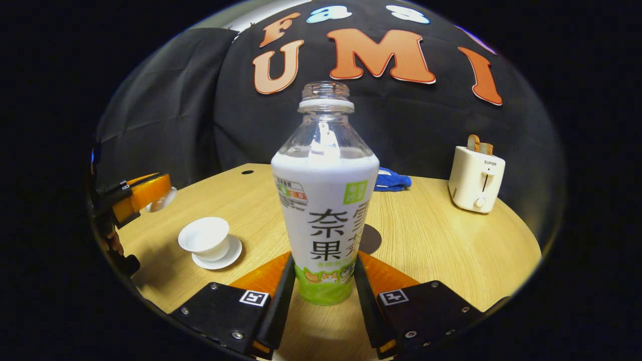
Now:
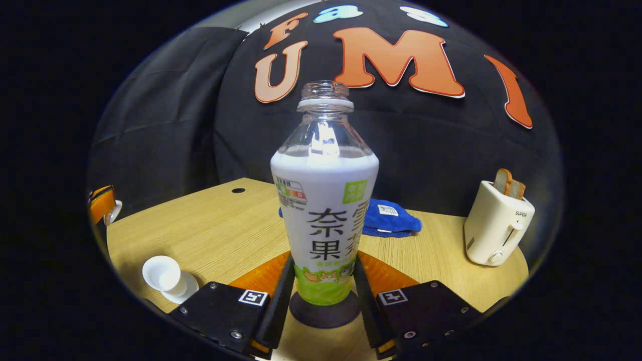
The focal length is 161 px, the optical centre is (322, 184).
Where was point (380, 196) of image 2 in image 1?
hidden
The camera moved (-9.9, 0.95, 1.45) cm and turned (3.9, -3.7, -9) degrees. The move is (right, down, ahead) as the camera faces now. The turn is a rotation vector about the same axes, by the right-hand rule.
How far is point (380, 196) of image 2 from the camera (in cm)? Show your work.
Match in image 1: hidden, so can't triangulate
Depth by eye ≈ 46.6 cm
